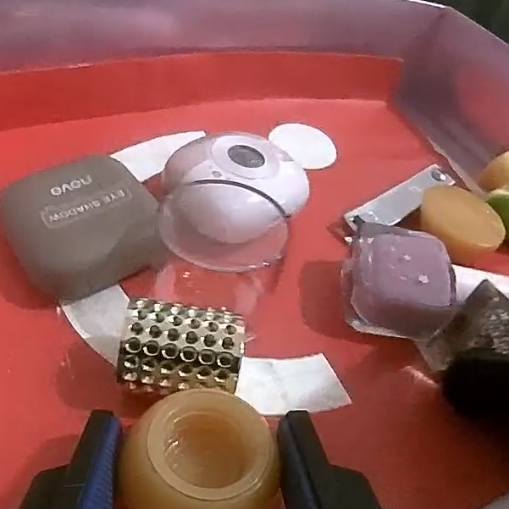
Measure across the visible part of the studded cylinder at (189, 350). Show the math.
Actual size ~ 2.9 cm
Endpoints: (120, 341), (241, 358)
Apparent size = sqrt((241 - 120)**2 + (358 - 341)**2) = 122 px
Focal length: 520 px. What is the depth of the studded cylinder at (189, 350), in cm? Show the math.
Depth = focal length * actual size / apparent size = 520 * 2.9 / 122 = 12.4 cm
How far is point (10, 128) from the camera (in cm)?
20.6
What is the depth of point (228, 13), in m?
0.207
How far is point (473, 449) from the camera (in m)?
0.138
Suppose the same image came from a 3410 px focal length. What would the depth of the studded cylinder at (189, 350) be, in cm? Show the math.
Depth = focal length * actual size / apparent size = 3410 * 2.9 / 122 = 81.1 cm
